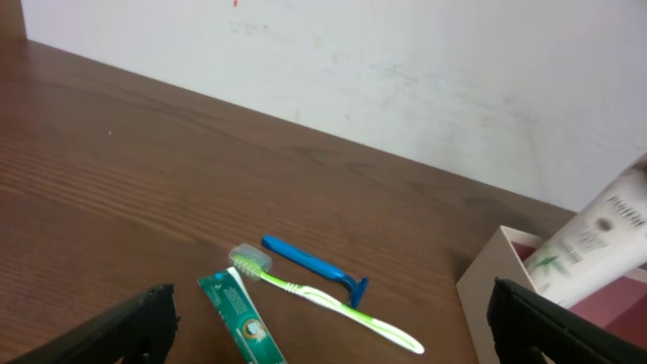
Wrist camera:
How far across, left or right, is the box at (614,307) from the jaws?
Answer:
Approximately 321 mm to the right.
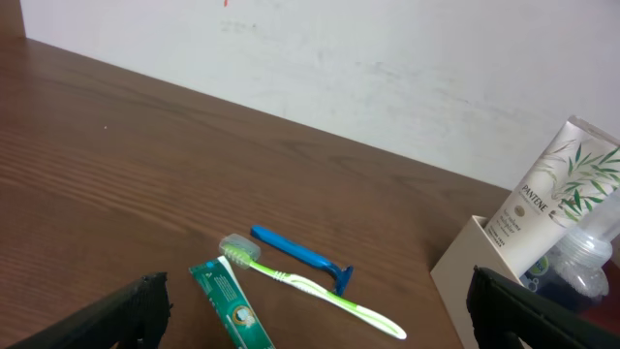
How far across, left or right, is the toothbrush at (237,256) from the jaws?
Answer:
Approximately 69 mm to the left.
